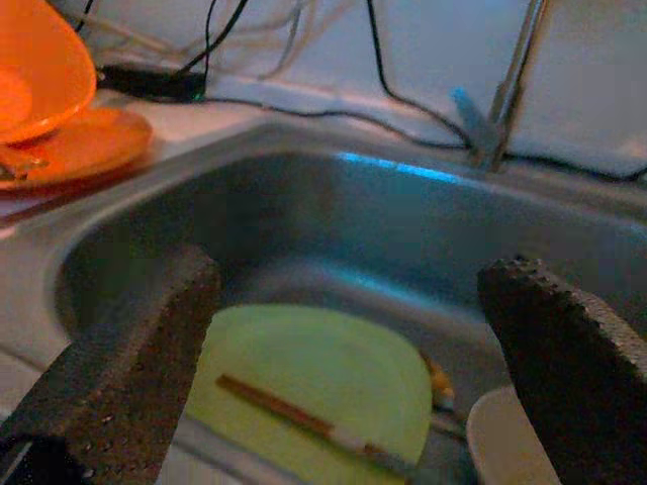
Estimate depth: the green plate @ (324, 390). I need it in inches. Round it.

14 in

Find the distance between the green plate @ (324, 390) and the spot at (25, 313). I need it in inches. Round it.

9 in

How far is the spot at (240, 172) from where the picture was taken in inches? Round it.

16 in

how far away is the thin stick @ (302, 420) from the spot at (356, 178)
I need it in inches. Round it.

10 in

